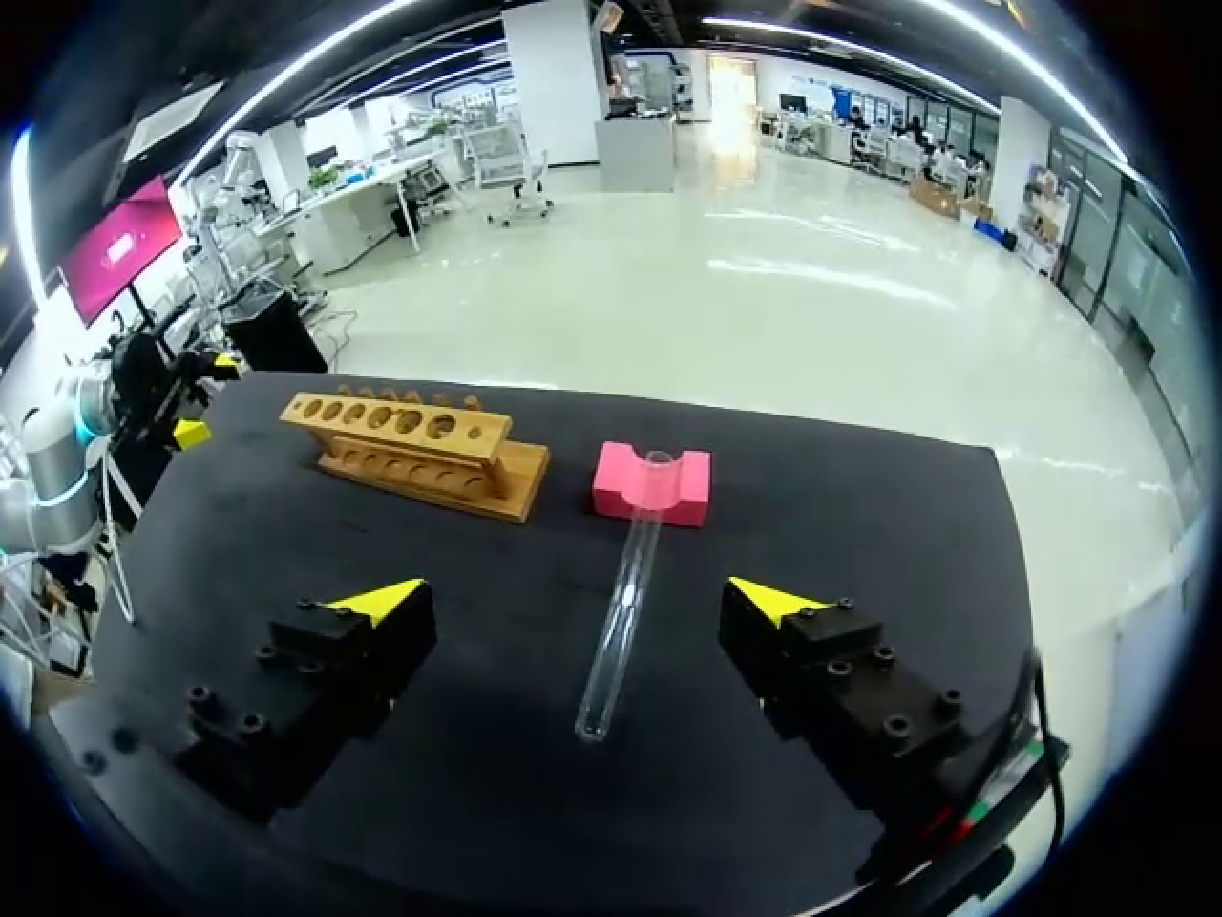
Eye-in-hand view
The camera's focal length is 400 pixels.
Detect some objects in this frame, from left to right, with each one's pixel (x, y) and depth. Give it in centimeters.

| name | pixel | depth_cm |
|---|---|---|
| white desk | [337, 228] | 279.5 |
| wooden test tube rack | [451, 457] | 25.2 |
| white office chair | [501, 155] | 257.8 |
| clear glass test tube | [606, 677] | 22.4 |
| pink block | [623, 482] | 27.7 |
| white desk | [636, 155] | 295.0 |
| white office chair | [791, 127] | 397.6 |

